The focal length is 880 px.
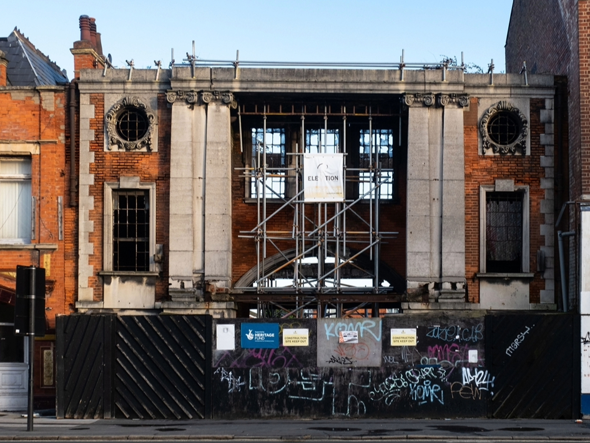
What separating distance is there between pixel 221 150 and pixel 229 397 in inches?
236

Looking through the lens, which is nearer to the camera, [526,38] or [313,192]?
[313,192]

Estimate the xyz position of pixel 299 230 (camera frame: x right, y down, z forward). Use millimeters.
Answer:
(132, 229, 23038)

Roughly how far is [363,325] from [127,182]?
6.90 meters

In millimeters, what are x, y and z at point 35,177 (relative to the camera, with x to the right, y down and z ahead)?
(-6432, -1083, 22019)

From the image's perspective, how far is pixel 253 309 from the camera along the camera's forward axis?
1039 inches

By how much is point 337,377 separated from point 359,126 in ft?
23.8

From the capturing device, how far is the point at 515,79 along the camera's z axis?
21796mm

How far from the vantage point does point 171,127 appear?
857 inches

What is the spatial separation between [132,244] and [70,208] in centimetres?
175

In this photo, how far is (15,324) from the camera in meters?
18.4

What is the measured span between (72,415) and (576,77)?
14.1m

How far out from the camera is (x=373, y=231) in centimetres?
2284

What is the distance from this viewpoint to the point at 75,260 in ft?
71.9

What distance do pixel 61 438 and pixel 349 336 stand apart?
6.53 metres

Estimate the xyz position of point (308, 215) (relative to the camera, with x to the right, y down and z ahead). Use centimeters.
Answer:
(35, -17, 2336)

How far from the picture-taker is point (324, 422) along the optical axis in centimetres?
1916

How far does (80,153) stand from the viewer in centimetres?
2200

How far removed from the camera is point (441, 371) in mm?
19612

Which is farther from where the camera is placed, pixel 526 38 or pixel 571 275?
pixel 526 38
